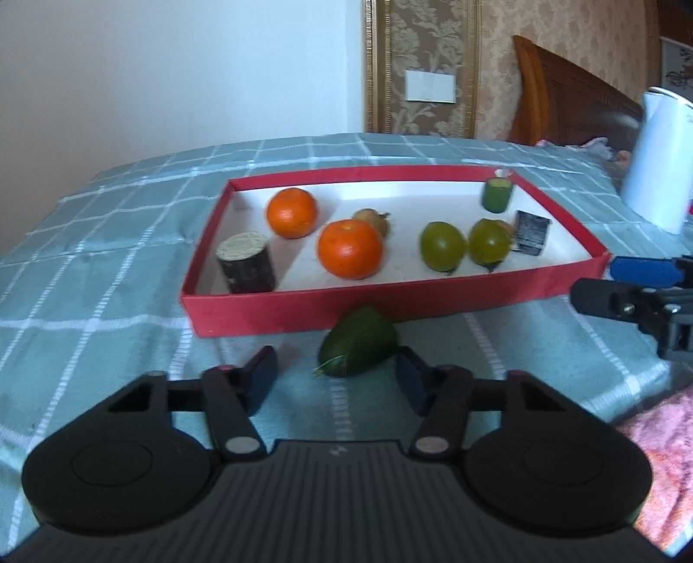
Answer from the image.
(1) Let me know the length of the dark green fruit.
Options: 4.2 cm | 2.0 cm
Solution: 4.2 cm
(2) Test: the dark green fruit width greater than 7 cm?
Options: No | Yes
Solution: No
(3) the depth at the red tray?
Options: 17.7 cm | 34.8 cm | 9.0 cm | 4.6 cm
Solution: 17.7 cm
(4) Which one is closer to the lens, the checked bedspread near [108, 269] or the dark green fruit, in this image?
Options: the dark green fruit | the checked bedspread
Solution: the dark green fruit
